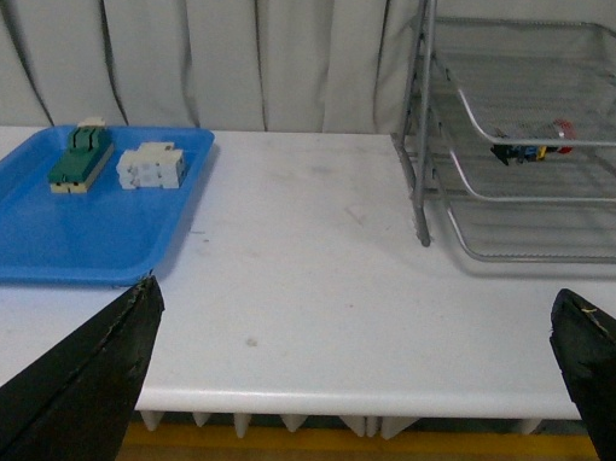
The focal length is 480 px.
I'm about to grab the green terminal block. How wide is it?
1. 24 mm
2. 11 mm
3. 5 mm
4. 50 mm
4
Say which is nearer to the lens: the green terminal block or the blue tray.
1. the green terminal block
2. the blue tray
2
Please work out how wide the white component at [154, 164] is.
1. 81 mm
2. 141 mm
1
Please give distance of the blue tray at [11, 231] from the rack at [583, 97].
1. 750 mm
2. 462 mm
3. 284 mm
4. 175 mm
1
